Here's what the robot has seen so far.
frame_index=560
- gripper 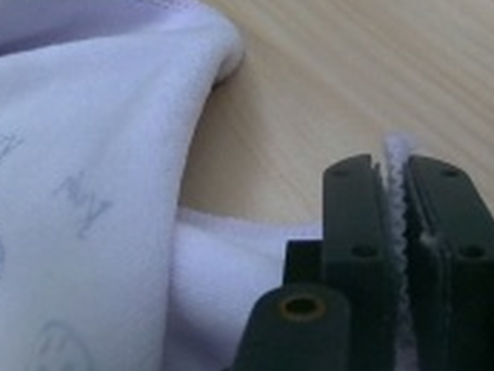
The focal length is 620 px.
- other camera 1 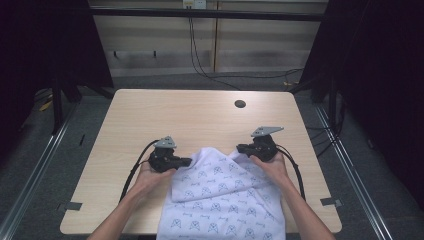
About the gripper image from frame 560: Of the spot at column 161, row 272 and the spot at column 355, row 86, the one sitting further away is the spot at column 355, row 86.
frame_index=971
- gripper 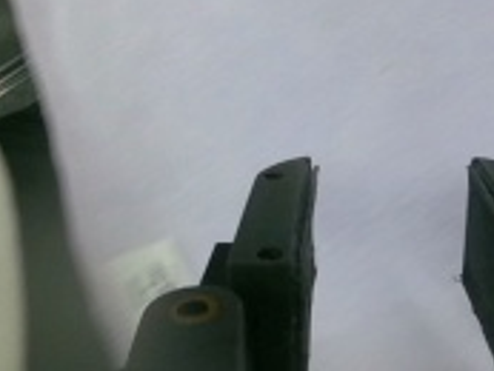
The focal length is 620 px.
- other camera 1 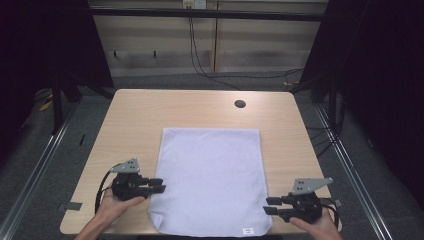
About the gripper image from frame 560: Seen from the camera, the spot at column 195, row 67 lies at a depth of 16.9 centimeters.
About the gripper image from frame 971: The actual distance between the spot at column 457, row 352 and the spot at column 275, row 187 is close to 9.8 centimeters.
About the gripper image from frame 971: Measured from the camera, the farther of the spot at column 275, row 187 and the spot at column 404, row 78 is the spot at column 404, row 78.
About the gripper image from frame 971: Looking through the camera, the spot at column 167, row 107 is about 24.6 centimeters away.
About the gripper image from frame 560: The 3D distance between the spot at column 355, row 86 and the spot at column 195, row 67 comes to 5.0 centimeters.
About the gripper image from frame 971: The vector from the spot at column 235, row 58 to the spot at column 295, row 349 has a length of 18.7 centimeters.
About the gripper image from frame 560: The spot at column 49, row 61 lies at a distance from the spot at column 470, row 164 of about 12.4 centimeters.
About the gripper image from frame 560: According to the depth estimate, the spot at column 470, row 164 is 16.3 centimeters from the camera.
